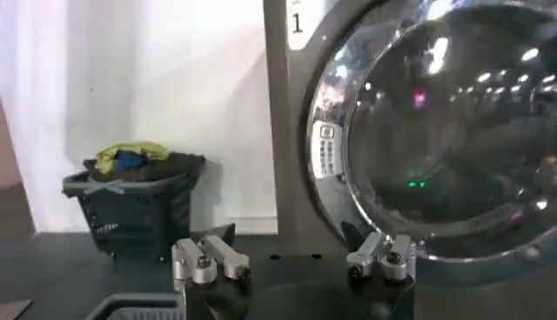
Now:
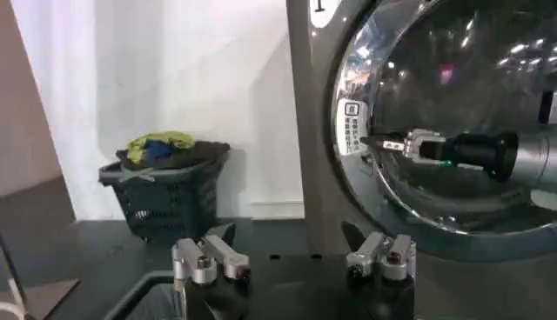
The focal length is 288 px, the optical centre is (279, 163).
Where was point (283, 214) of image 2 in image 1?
[258, 229]
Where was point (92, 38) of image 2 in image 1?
[63, 41]
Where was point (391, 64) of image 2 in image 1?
[368, 86]
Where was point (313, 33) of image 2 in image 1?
[290, 54]
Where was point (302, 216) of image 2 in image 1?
[275, 231]
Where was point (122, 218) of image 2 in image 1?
[86, 231]
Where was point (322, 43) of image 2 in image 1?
[299, 63]
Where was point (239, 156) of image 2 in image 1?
[215, 169]
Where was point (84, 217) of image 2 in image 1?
[45, 229]
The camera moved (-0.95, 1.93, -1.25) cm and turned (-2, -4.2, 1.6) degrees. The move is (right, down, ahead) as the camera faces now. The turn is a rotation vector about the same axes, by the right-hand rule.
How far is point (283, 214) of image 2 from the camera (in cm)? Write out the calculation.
Match in image 1: (258, 229)
Lens distortion: small
Without the rotation = (258, 229) rotated by (2, 4.2, -1.6) degrees = (281, 219)
Parallax in y = 219 − 214 = 5 px, too small to triangulate
Depth by eye ≈ 141.3 cm
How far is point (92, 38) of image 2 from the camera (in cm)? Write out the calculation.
Match in image 1: (63, 41)
Lens distortion: small
Without the rotation = (63, 41) rotated by (2, 4.2, -1.6) degrees = (88, 41)
Parallax in x = 88 − 92 = -4 px, too small to triangulate
Depth by eye ≈ 129.4 cm
